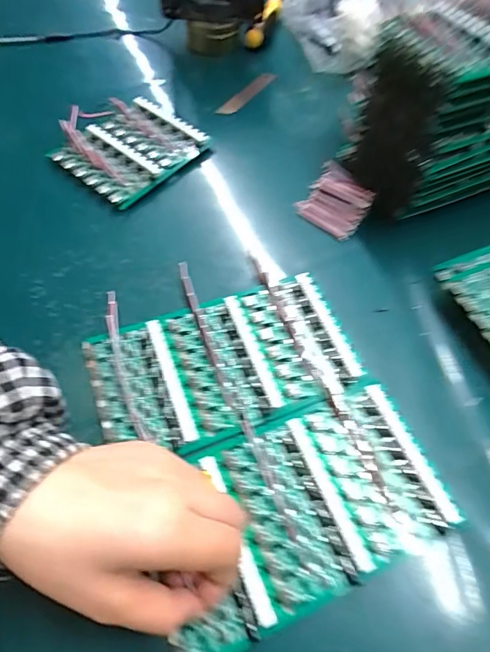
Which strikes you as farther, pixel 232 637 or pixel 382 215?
pixel 382 215

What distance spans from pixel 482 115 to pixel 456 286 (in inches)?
4.98

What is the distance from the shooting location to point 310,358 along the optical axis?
307 millimetres

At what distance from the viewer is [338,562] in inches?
9.58

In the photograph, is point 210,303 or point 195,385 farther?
point 210,303

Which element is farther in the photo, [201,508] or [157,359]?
[157,359]

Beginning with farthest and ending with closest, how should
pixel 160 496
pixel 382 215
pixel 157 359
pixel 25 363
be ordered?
pixel 382 215 → pixel 157 359 → pixel 25 363 → pixel 160 496

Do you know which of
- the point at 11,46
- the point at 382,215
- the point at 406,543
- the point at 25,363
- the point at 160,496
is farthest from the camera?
the point at 11,46

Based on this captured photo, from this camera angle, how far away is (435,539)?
25.1cm

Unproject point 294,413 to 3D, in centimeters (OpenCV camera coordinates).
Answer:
(3.5, 6.1, 28.8)

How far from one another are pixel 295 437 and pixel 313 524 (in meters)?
0.053

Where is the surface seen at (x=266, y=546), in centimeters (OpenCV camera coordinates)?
(1.3, 13.3, 24.7)

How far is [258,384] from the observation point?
0.293 meters

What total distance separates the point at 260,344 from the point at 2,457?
176mm

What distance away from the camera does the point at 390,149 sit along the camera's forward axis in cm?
34.7

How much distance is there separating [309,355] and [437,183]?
0.181 metres

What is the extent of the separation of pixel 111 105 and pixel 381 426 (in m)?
0.392

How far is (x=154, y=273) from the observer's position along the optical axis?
0.343 m

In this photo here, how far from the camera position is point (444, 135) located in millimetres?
307

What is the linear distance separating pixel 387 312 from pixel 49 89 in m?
0.397

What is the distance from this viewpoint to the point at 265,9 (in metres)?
0.483

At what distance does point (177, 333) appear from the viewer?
0.314 metres

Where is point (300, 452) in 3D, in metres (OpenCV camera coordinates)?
(0.036, 0.083, 0.270)
